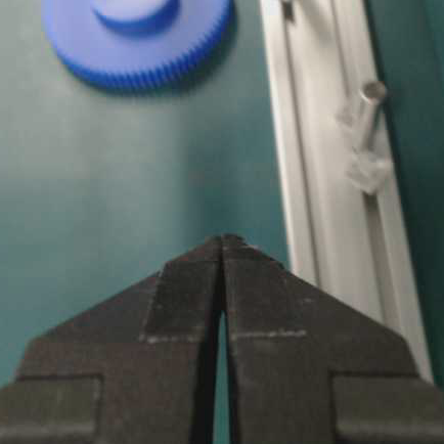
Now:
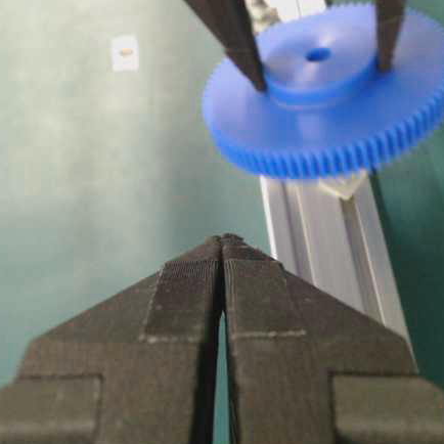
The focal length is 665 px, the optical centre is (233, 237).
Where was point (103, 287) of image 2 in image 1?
[117, 272]
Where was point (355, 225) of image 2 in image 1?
[376, 218]
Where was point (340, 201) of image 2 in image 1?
[362, 193]
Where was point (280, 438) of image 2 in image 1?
on the gripper
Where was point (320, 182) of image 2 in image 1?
[343, 173]
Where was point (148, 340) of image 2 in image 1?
on the gripper
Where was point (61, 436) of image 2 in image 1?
on the gripper
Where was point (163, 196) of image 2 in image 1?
[177, 176]
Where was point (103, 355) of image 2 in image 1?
on the gripper
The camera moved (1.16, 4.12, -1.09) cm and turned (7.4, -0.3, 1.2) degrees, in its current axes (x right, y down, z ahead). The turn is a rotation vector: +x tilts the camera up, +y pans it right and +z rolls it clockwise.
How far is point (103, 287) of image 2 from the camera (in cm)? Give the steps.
Match in image 1: (117, 272)
Lens distortion: small
Corrected for the turn = (117, 272) rotated by (-7.4, 0.3, -1.2) degrees = (120, 362)
Disparity in y = 362 - 287 = 75 px
Pixels from centre = 362 - 237 = 125 px
Depth = (focal length · move down - pixels from centre · move ahead) / disparity = (665 · 4.12 - 125 · (-1.09)) / 75 = (2739.8 - (-136.25)) / 75 = 2876.05 / 75 = 38.3 cm
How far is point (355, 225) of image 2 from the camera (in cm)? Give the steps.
Match in image 1: (376, 218)
Lens distortion: small
Corrected for the turn = (376, 218) rotated by (-7.4, 0.3, -1.2) degrees = (381, 301)
Disparity in y = 301 - 225 = 76 px
Pixels from centre = 301 - 237 = 64 px
Depth = (focal length · move down - pixels from centre · move ahead) / disparity = (665 · 4.12 - 64 · (-1.09)) / 76 = (2739.8 - (-69.76)) / 76 = 2809.56 / 76 = 37.0 cm
